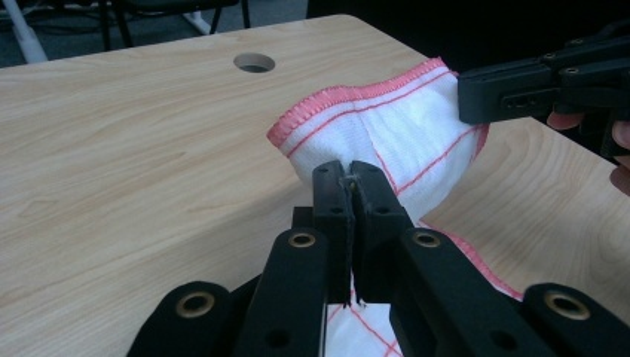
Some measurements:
* **the point at (615, 247) distance from viewpoint:** 10.9 inches.
* **farther of the point at (559, 250) and the point at (326, 232):** The point at (559, 250).
* **closest to lens, the point at (364, 143) or the point at (556, 261):** The point at (364, 143).
* **Euclidean the point at (559, 250)–the point at (23, 45):** 73.6 inches.
* **camera-nearest of the point at (395, 81) and the point at (23, 45):** The point at (395, 81).
